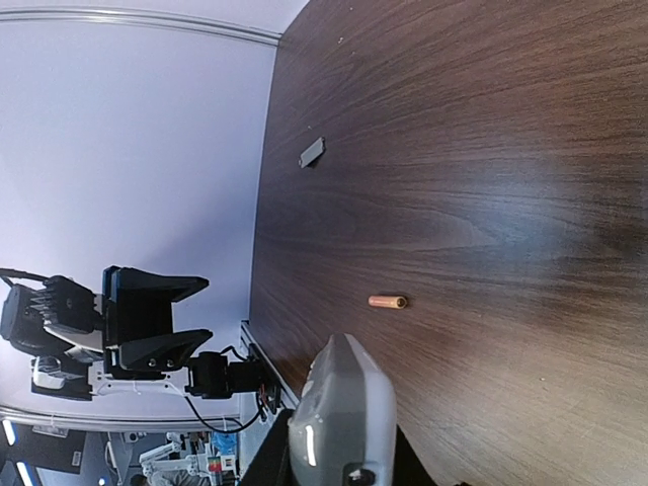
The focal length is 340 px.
Would you say the spot at pixel (318, 170) or the spot at pixel (363, 441) is farther from the camera?
Looks like the spot at pixel (318, 170).
Need depth of the spot at pixel (514, 401) from the camera.
About 17.5 cm from the camera.
Which one is less deep in the scene, the spot at pixel (126, 42) or the spot at pixel (398, 393)?
Pretty sure it's the spot at pixel (398, 393).
Which has more distance from the camera: the spot at pixel (296, 37) or the spot at pixel (413, 231)?
The more distant is the spot at pixel (296, 37).
Estimate how far the spot at pixel (514, 401) lies from the spot at pixel (126, 42) in the physical scene.
Approximately 94.2 cm.
